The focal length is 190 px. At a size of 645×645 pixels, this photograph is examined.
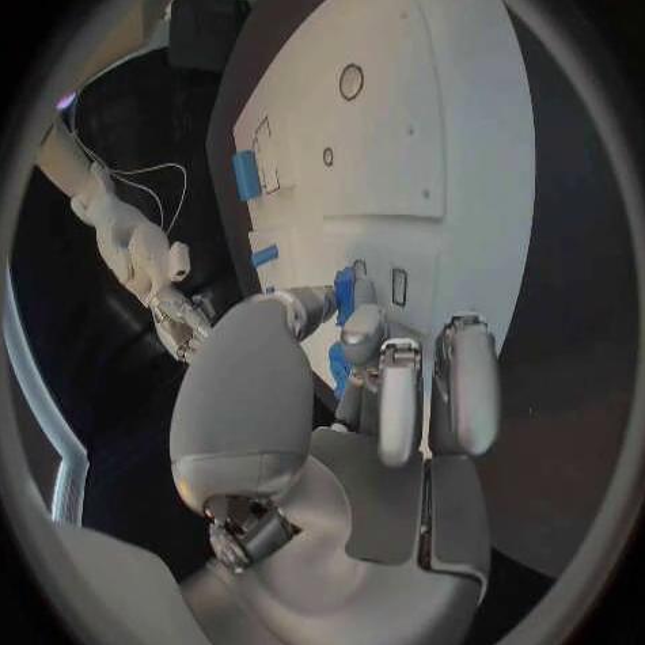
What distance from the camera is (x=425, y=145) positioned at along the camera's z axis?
74 mm

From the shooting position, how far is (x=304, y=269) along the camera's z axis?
0.219 m

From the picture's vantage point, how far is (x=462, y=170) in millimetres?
69

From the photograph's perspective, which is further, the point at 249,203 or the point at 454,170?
the point at 249,203

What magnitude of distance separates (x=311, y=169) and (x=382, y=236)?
3.34 inches

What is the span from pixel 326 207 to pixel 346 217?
0.84 inches

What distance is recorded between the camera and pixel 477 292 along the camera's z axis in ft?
0.287

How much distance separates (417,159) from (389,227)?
0.143ft

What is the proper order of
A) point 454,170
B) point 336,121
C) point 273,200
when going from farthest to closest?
point 273,200
point 336,121
point 454,170

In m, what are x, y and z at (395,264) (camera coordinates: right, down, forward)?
(0.051, -0.033, 0.121)

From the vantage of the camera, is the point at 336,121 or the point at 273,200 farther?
the point at 273,200

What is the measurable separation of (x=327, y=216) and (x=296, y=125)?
3.11 inches

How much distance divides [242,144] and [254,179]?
0.252ft

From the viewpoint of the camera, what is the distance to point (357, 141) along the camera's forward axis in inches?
4.01

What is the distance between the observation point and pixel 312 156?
0.137 m

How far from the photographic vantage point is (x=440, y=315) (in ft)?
0.368

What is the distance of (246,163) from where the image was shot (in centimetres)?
21.0

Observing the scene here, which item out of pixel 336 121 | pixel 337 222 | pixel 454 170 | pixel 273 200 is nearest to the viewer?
pixel 454 170

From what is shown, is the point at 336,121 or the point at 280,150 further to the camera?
the point at 280,150

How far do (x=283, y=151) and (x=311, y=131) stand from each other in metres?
0.044

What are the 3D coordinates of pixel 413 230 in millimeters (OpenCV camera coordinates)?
(59, -49, 106)

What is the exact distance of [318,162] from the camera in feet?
0.445

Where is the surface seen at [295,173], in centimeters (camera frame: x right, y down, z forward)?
(-2.9, -12.4, 16.6)
